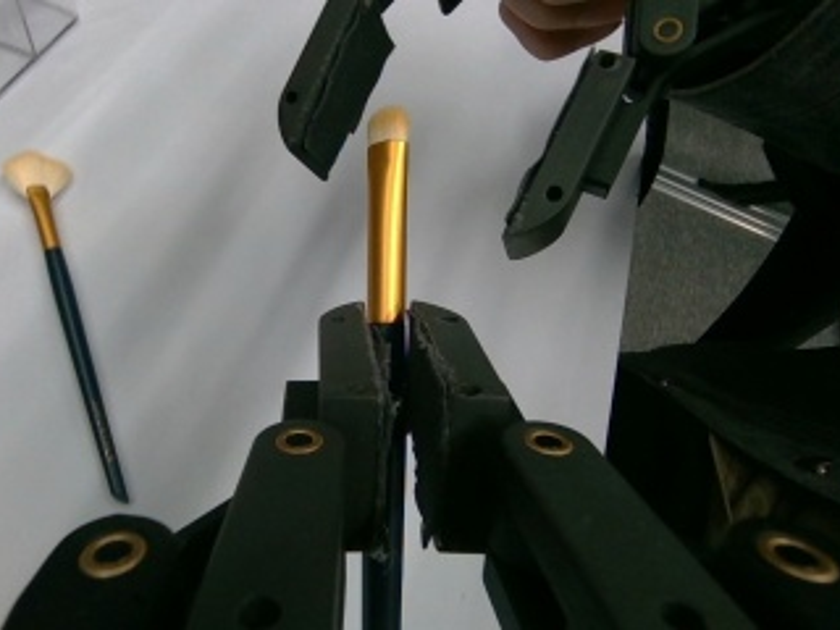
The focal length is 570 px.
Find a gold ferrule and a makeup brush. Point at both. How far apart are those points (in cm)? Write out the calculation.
Gold ferrule: pixel (387, 150), depth ≈ 9.1 cm
Makeup brush: pixel (38, 177), depth ≈ 25.3 cm
Offset in the image plane ≈ 14.6 cm
Depth offset = 25.3 - 9.1 = 16.2 cm
Total distance = sqrt(offset in the image plane^2 + depth offset^2) = sqrt(14.6^2 + 16.2^2) = 21.8 cm
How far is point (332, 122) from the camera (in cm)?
14.5
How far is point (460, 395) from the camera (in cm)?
7.5
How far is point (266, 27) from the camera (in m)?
0.34
